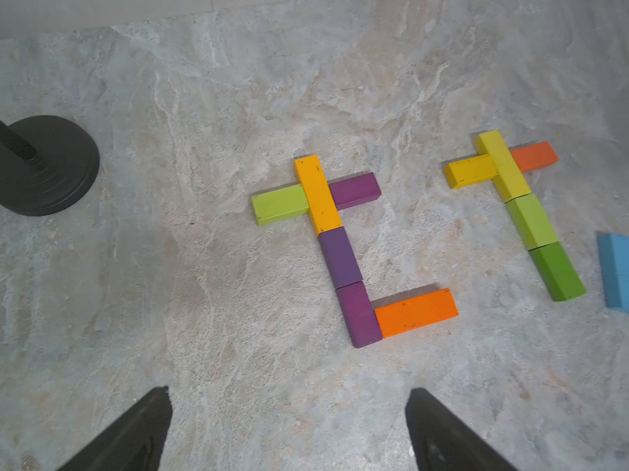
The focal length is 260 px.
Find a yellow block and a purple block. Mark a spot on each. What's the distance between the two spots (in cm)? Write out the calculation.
Yellow block: at (323, 213), depth ≈ 29.2 cm
Purple block: at (357, 310), depth ≈ 26.7 cm
Gap in the image plane ≈ 10.0 cm
Depth gap = 29.2 - 26.7 = 2.5 cm
Distance = √(gap in the image plane² + depth gap²) = √(10.0² + 2.5²) = 10.3 cm
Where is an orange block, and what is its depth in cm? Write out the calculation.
Location: (428, 308)
Opposite edges: (379, 323), (454, 300)
Size in pixels = √((454 - 379)² + (323 - 300)²) = 78 px
True size ≈ 8.5 cm
Depth = focal length · true size / size in pixels = 260 · 8.5 / 78 = 28.3 cm
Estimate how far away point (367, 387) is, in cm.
26.1
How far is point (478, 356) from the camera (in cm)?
27.7
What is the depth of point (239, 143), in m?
0.325
